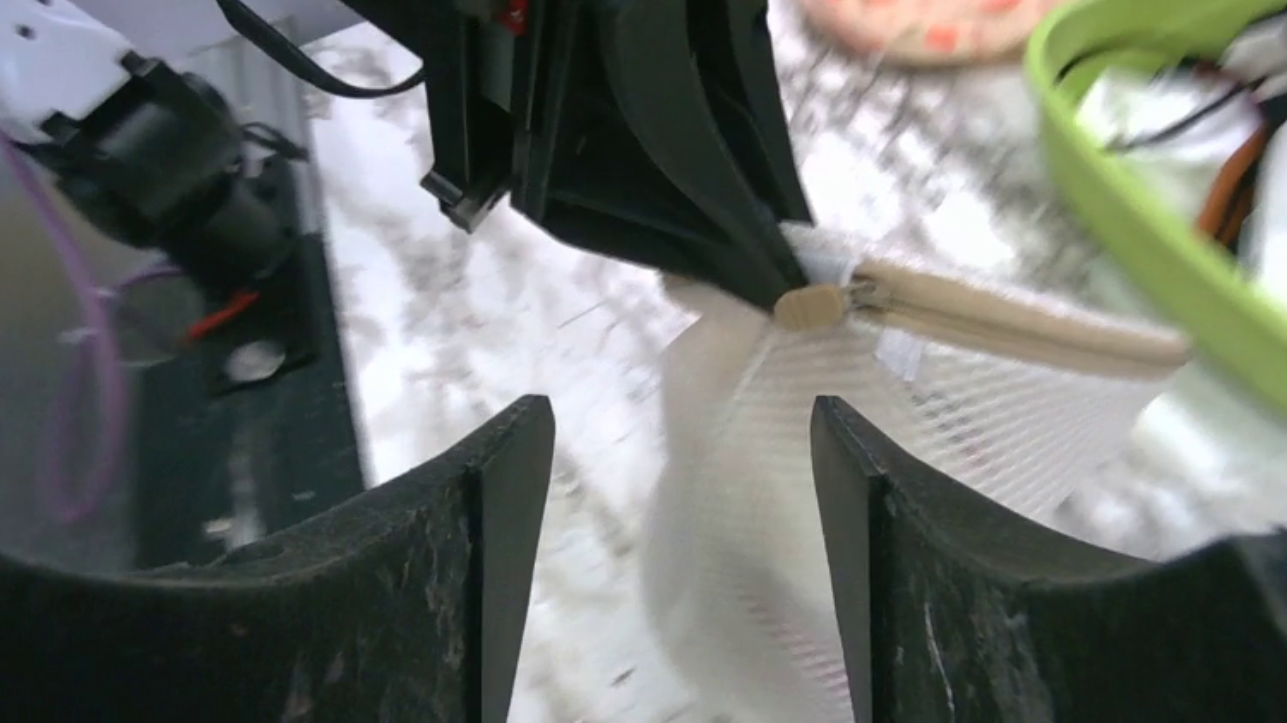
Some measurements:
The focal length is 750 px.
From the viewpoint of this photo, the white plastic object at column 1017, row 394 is 17.6 centimeters away.
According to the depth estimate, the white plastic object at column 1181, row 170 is 38.3 centimeters from the camera.
